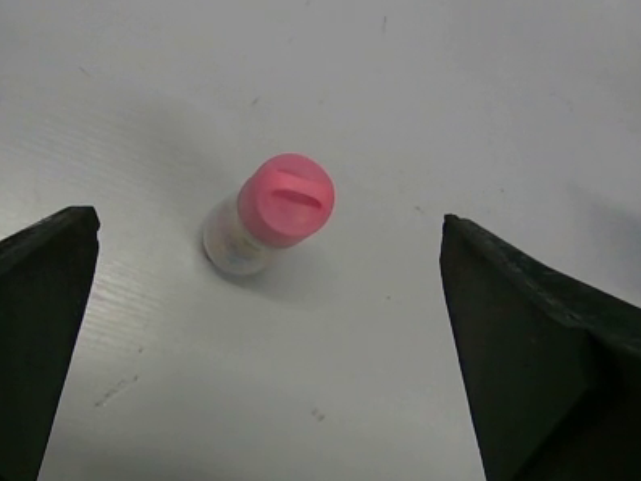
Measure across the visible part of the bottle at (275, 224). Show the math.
Physical span ≈ 3.7 cm
Endpoints: (242, 188), (294, 245)
Span in pixels = √((294 − 242)² + (245 − 188)²) = 77 px
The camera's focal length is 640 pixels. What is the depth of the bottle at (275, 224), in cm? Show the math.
Distance = focal length × physical span / span in pixels = 640 × 3.7 / 77 = 30.8 cm
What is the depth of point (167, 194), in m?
0.41
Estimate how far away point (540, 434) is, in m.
0.09
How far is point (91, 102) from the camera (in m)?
0.41
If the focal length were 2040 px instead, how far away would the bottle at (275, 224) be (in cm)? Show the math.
Distance = focal length × physical span / span in pixels = 2040 × 3.7 / 77 = 98.0 cm
